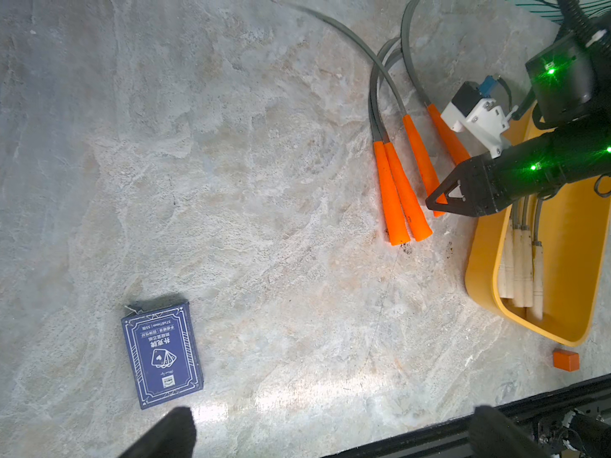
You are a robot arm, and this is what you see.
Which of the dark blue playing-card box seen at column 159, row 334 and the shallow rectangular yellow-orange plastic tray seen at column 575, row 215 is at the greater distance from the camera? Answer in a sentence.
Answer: As for the dark blue playing-card box seen at column 159, row 334 and the shallow rectangular yellow-orange plastic tray seen at column 575, row 215, the farther away is the shallow rectangular yellow-orange plastic tray.
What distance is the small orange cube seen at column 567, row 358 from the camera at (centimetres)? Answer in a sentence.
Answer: The camera sees the small orange cube seen at column 567, row 358 at a depth of 53.9 cm.
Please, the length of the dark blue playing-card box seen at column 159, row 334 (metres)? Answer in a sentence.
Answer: The physical length of the dark blue playing-card box seen at column 159, row 334 comes to roughly 0.089 m.
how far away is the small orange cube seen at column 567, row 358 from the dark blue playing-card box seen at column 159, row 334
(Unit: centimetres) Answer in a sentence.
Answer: Measured point to point, the dark blue playing-card box seen at column 159, row 334 and the small orange cube seen at column 567, row 358 are 68.5 cm apart.
